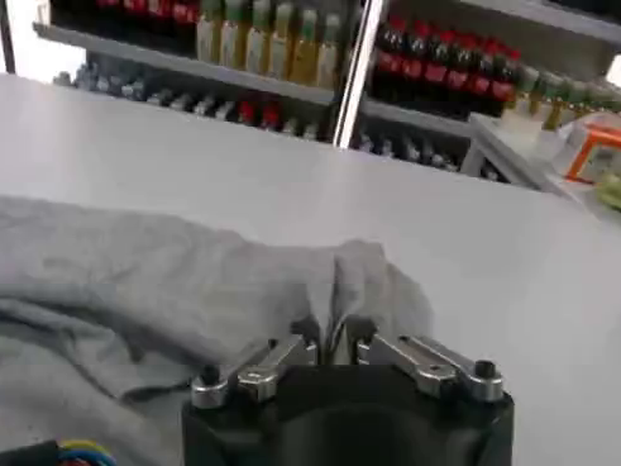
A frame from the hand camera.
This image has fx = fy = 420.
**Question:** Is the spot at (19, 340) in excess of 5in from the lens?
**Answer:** Yep.

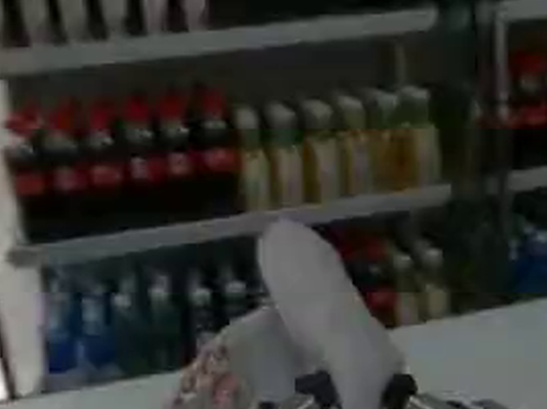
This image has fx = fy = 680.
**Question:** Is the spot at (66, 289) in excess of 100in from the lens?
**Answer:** Nope.

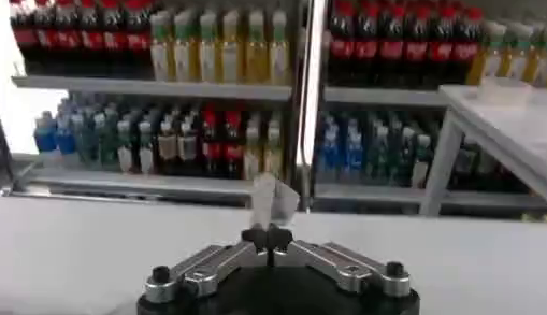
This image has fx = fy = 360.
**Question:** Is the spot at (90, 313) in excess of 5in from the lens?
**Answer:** Yep.

